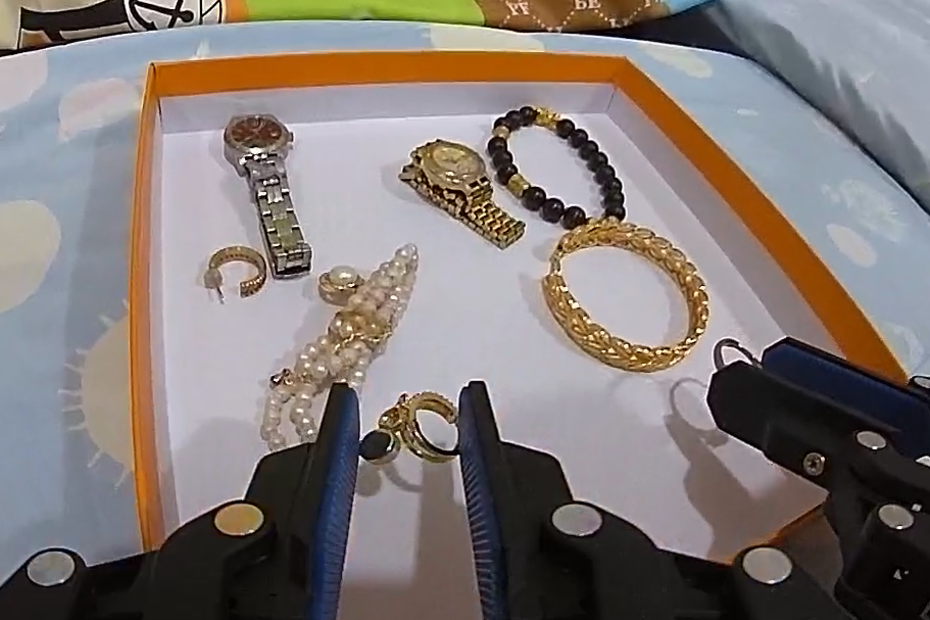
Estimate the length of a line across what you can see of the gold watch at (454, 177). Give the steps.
True size ≈ 4.7 cm
Opposite edges: (412, 150), (524, 224)
Size in pixels = √((524 − 412)² + (224 − 150)²) = 134 px
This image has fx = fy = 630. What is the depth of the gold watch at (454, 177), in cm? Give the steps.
Depth = focal length × true size / size in pixels = 630 × 4.7 / 134 = 22.1 cm
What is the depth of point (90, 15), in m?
0.30
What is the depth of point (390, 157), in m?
0.23
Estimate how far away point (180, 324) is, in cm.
16.5
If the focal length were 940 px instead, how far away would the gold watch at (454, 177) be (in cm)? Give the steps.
Depth = focal length × true size / size in pixels = 940 × 4.7 / 134 = 33.0 cm
